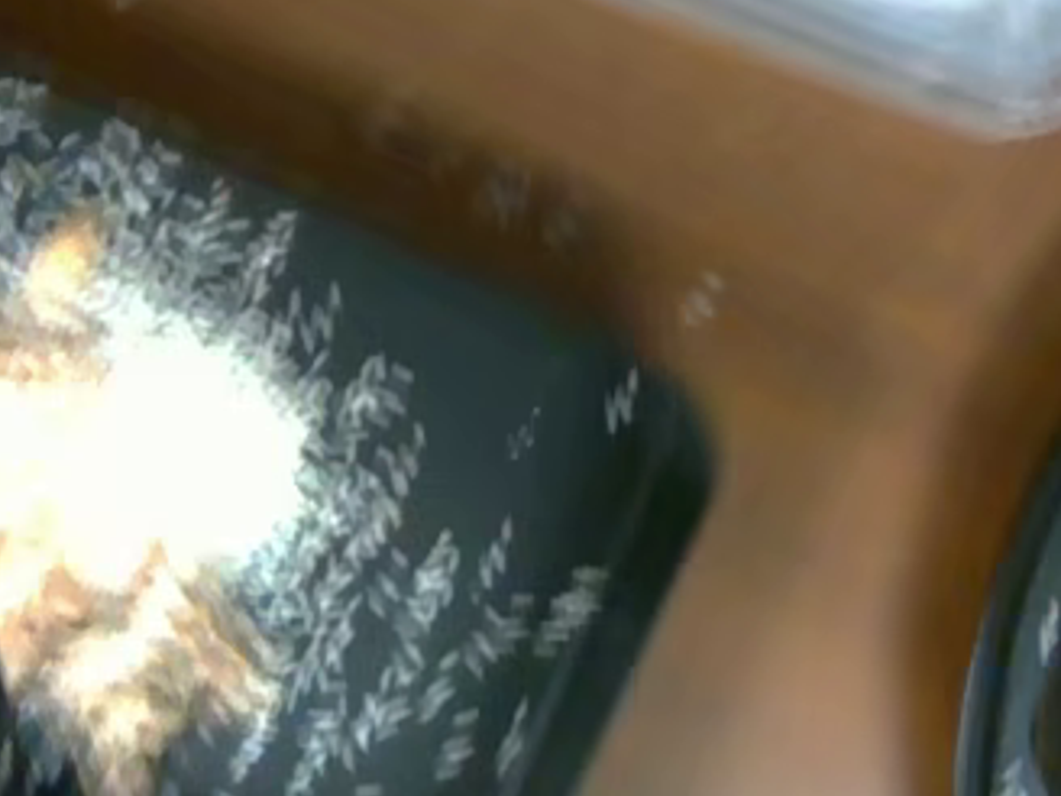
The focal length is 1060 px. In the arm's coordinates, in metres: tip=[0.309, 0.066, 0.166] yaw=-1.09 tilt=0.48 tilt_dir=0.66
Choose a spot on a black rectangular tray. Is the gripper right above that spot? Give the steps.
Black rectangular tray: at (564, 441)
Spot straight below the gripper: (592, 465)
Gap right in the image ≈ -0.007 m
Gap up in the image ≈ 0.006 m
Image right, in the arm's axes = (cos(yaw), sin(yaw)) = (cos(-1.09), sin(-1.09)) = (0.462, -0.887)
Image up, in the arm's axes = (-sin(yaw), cos(yaw)) = (0.887, 0.462)
Move = gap right * image right + gap up * image up = -0.007 * (0.462, -0.887) + 0.006 * (0.887, 0.462) = (0.002, 0.009) m
Target = tip + move = (0.309, 0.066) + (0.002, 0.009) = (0.311, 0.075) m
Distance to move = sqrt(0.002^2 + 0.009^2) = 0.009 m
Lined up (within 0.02 m)? 0.009 < 0.02, so yes
